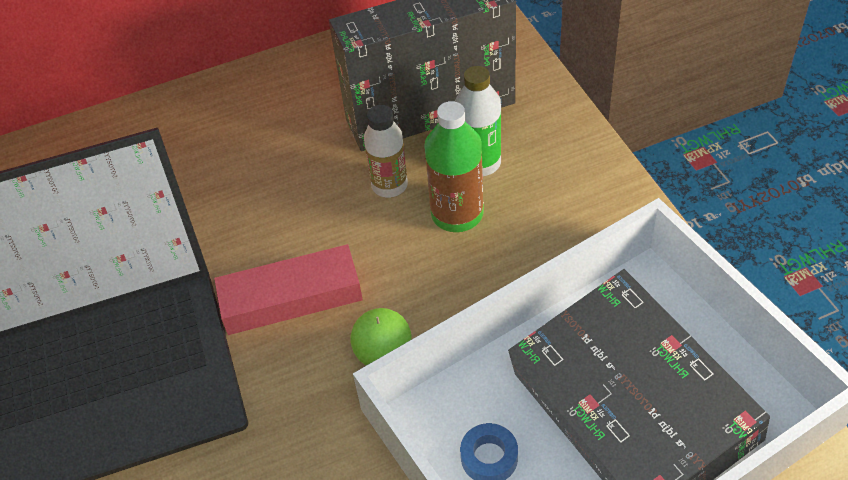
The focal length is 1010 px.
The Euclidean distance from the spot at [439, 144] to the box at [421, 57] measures 16 centimeters.
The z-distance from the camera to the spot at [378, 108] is 119 centimeters.
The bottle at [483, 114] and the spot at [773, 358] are 42 centimeters apart.
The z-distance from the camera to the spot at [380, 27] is 120 centimeters.
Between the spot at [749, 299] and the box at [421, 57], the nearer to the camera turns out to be the spot at [749, 299].
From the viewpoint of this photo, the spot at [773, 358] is 107 centimeters away.
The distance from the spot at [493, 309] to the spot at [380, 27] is 37 centimeters.
